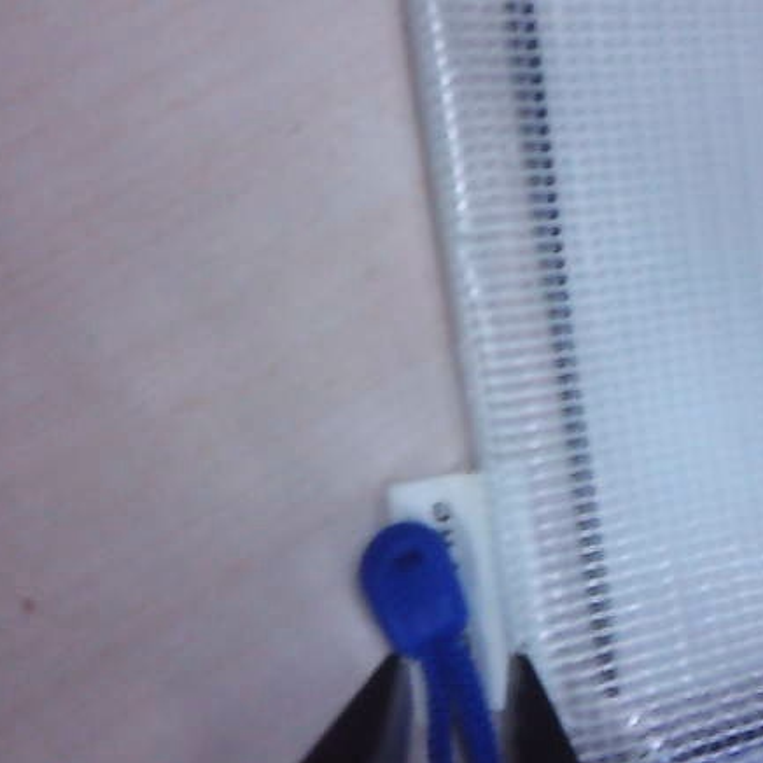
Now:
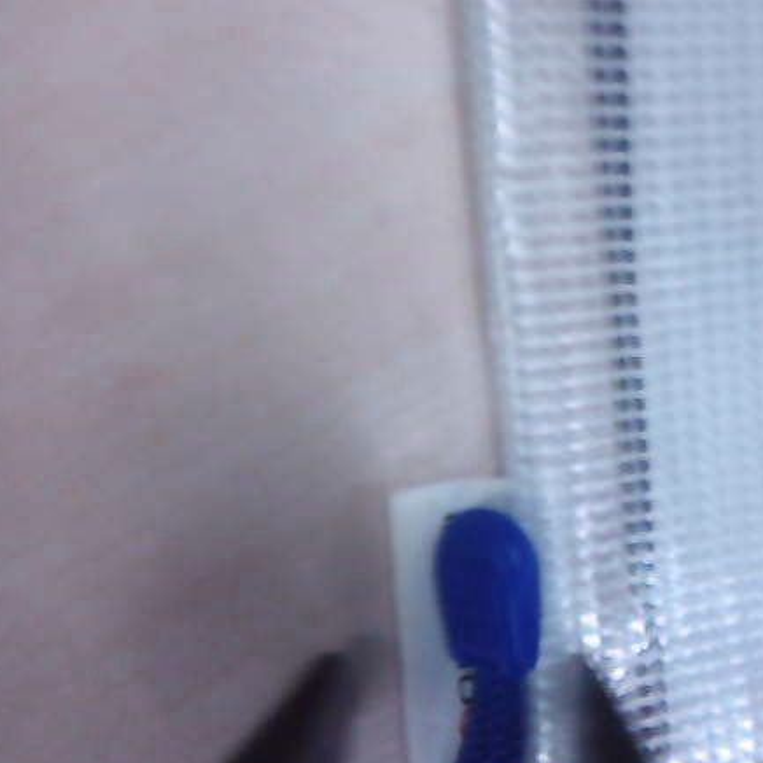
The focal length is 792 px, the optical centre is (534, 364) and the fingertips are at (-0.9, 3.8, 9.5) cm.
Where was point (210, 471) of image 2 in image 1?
[243, 476]
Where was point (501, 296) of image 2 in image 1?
[466, 330]
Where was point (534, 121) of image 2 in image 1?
[484, 198]
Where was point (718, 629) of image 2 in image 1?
[657, 588]
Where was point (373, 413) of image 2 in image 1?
[369, 425]
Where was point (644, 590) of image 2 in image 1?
[596, 558]
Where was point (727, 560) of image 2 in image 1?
[658, 532]
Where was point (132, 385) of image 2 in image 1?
[179, 411]
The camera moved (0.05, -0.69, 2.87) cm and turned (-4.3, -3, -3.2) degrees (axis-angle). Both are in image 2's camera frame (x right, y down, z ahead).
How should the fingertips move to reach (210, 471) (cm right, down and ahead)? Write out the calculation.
Same point in image 1: (243, 476)
Lens distortion: small
Without the rotation = (243, 476) rotated by (4.3, 3, 3.2) degrees = (287, 400)
Shift in x = 287 - 210 = 77 px
Pixels from centre = 287 - 534 = -247 px
Depth = (focal length * move right - pixels from centre * move ahead) / shift = (792 * 0.05 - (-247) * 2.87) / 77 = (39.6 - (-708.89)) / 77 = 748.49 / 77 = 9.7 cm
Right of the camera = (x - centre x) * depth / focal length = (210 - 534) * 9.7 / 792 = -4.0 cm
Down from the camera = (y - centre y) * depth / focal length = (471 - 364) * 9.7 / 792 = 1.3 cm
From the fingertips = (right, down, depth) - fingertips = (-4.0, 1.3, 9.7) - (-0.9, 3.8, 9.5) = (-3.1, -2.5, 0.2) cm
Between the fingers? no
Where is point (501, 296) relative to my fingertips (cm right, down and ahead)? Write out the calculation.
Same point in image 1: (466, 330)
Lens distortion: small
Without the rotation = (466, 330) rotated by (4.3, 3, 3.2) degrees = (511, 268)
Shift in y = 268 - 296 = -28 px
Pixels from centre = 268 - 364 = -96 px
Depth = (focal length * move down - pixels from centre * move ahead) / shift = (792 * (-0.69) - (-96) * 2.87) / (-28) = (-546.48 - (-275.52)) / (-28) = -270.96 / (-28) = 9.7 cm
Right of the camera = (x - centre x) * depth / focal length = (501 - 534) * 9.7 / 792 = -0.4 cm
Down from the camera = (y - centre y) * depth / focal length = (296 - 364) * 9.7 / 792 = -0.8 cm
From the fingertips = (right, down, depth) - fingertips = (-0.4, -0.8, 9.7) - (-0.9, 3.8, 9.5) = (0.5, -4.6, 0.2) cm
Between the fingers? no
